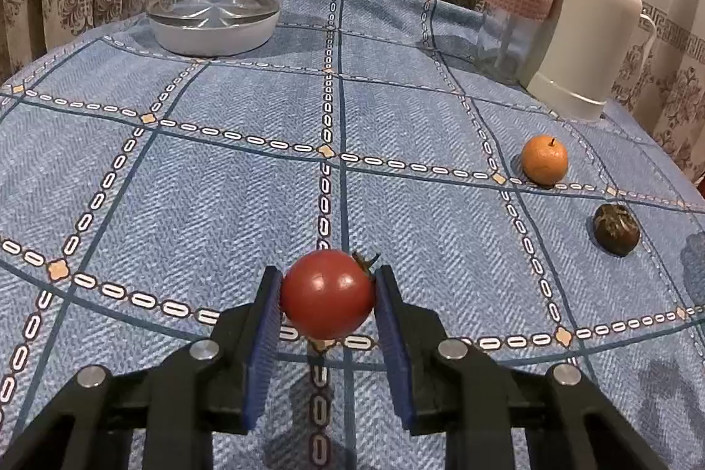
Identify whichever of the red tomato @ (x=326, y=291) and the small fruit @ (x=544, y=154) lies farther from the camera.
Answer: The small fruit
depth of the dark brown fruit @ (x=617, y=230)
No need to be exact. Spell it out.
Answer: Twenty-one centimetres
How far off is the red tomato @ (x=326, y=291) from the dark brown fruit @ (x=617, y=230)? No need to be exact. Spell it out.
Answer: Twenty-two centimetres
For a two-finger grasp, how wide is the red tomato @ (x=326, y=291)? No need to be exact. Spell it out.
Answer: Three centimetres
